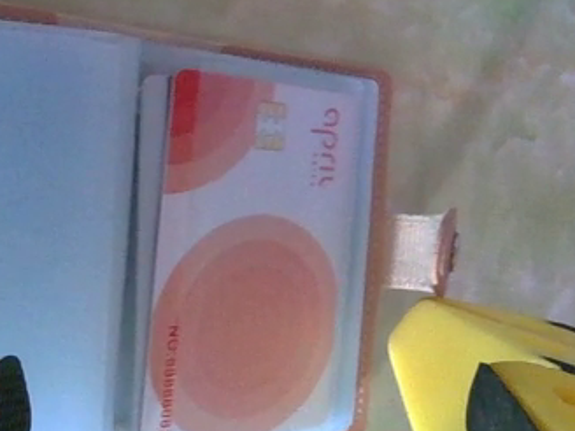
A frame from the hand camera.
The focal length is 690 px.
From where the camera sits, does point (30, 27) lie nearer than point (255, 13)? Reply YES or NO.
YES

is point (93, 268) further away than 240mm from cam
Reply YES or NO.
NO

what depth is point (468, 163) at
Report lengths in mm.
about 233mm

What's the depth to point (333, 132) in mm?
about 175mm

